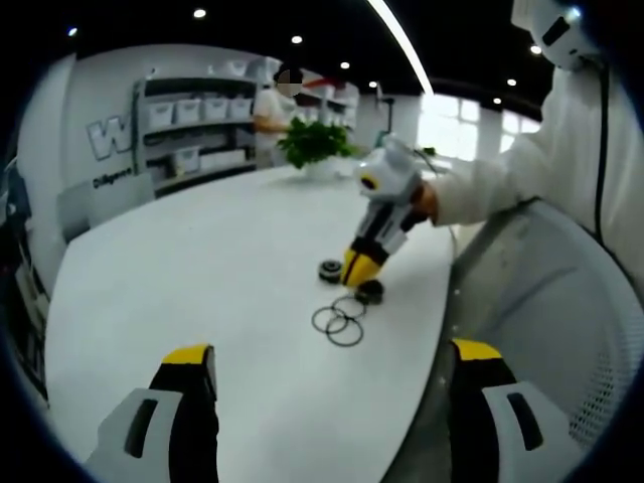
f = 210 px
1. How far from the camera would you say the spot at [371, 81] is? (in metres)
About 4.151m
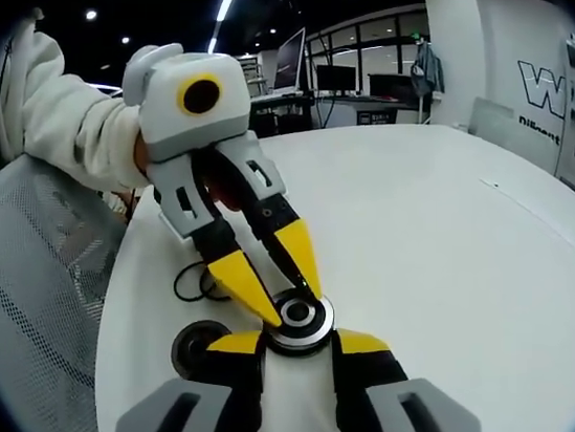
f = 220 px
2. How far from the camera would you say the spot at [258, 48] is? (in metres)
About 4.379m
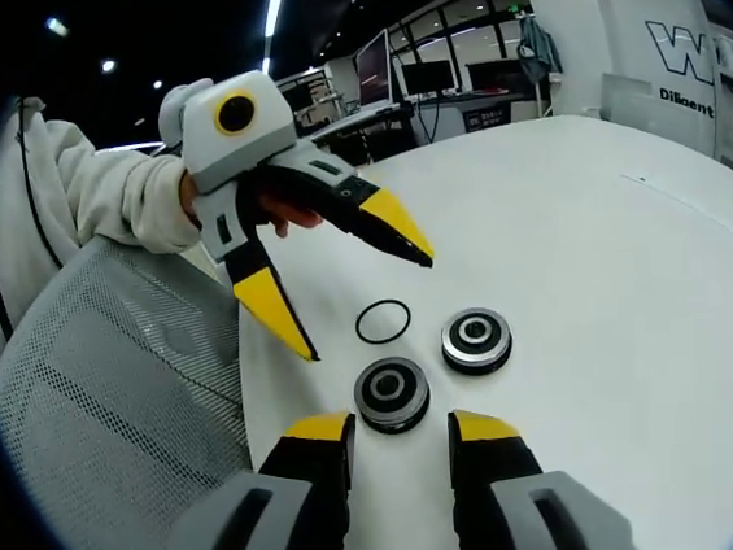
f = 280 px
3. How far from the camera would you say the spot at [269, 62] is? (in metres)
About 3.520m
